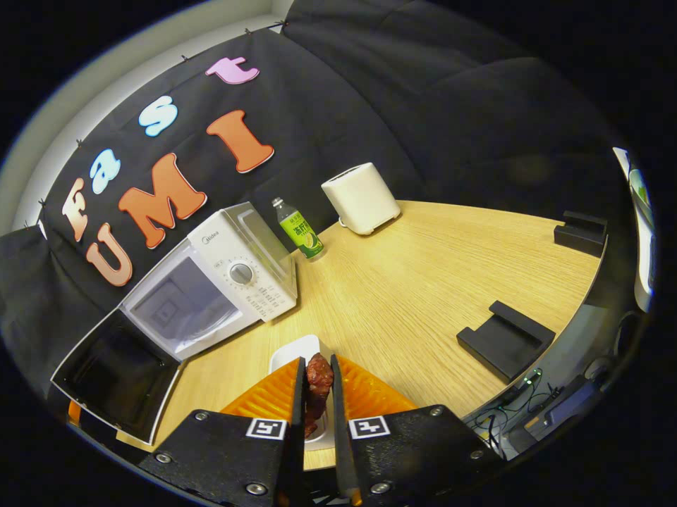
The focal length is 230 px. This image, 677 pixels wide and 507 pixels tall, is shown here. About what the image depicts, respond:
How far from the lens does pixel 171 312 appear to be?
51.4 centimetres

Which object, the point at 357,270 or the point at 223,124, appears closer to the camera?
the point at 357,270

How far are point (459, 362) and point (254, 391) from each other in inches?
6.58

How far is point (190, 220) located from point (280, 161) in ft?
1.399

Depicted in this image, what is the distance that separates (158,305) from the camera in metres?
0.476

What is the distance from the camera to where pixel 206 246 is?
336 millimetres

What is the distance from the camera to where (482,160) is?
22.70 inches

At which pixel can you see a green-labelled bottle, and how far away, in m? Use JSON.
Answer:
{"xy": [299, 229], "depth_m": 0.571}

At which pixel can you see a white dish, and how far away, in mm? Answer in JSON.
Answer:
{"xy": [291, 352], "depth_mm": 232}

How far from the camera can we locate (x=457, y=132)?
0.566m

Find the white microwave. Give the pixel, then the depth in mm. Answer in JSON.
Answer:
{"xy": [242, 271], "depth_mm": 358}

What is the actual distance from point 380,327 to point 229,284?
27.4cm

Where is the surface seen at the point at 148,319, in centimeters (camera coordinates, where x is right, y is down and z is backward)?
(-49.0, 19.5, -39.9)

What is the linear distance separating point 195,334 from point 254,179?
0.616 meters

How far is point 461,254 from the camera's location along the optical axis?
28.5cm

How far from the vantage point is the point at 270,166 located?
28.60 inches

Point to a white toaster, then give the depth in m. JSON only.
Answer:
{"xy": [360, 197], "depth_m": 0.481}

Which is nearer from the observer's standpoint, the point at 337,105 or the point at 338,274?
the point at 338,274

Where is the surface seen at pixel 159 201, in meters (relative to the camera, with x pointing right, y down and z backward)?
(-0.685, -0.239, -0.641)

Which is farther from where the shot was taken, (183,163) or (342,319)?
(183,163)

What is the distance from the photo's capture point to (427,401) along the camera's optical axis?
0.135 metres
